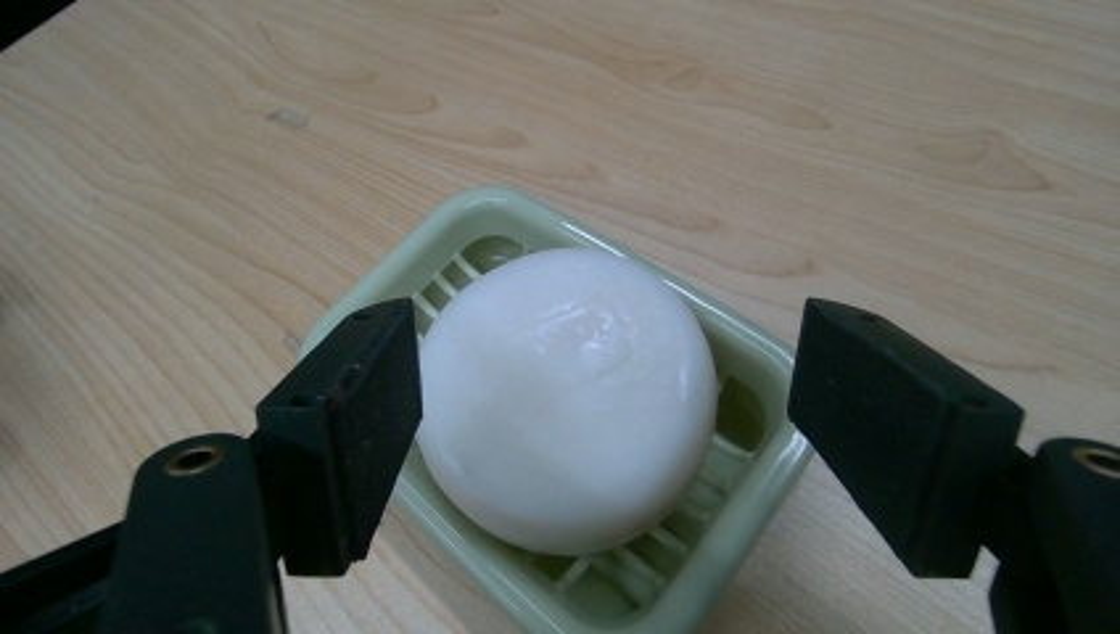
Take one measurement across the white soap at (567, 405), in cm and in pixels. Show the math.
True size ≈ 6.4 cm
Edges: (567, 249), (567, 553)
Apparent size = 553 - 249 = 304 px
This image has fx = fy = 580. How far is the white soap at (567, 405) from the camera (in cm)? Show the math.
Depth = focal length · true size / apparent size = 580 · 6.4 / 304 = 12.2 cm
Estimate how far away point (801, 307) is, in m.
0.172
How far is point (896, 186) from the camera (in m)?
0.187
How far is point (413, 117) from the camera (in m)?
0.246
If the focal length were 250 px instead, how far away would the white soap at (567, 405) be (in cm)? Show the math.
Depth = focal length · true size / apparent size = 250 · 6.4 / 304 = 5.3 cm
